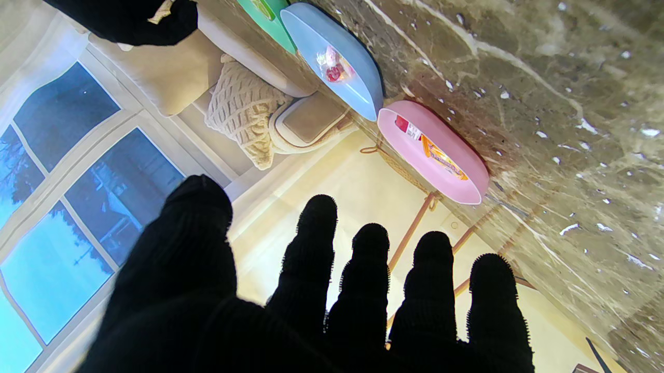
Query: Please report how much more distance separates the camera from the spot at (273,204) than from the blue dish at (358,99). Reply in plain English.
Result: Looks like 25.1 cm.
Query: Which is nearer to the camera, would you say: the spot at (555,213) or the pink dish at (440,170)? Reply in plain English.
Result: That would be the spot at (555,213).
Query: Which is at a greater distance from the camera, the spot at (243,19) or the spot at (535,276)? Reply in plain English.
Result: The spot at (243,19) is more distant.
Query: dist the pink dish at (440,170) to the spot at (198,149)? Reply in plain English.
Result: Straight line: 48.8 cm.
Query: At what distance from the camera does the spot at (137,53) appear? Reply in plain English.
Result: I'd say 66.0 cm.
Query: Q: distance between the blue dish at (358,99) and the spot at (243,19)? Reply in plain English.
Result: Roughly 36.6 cm.
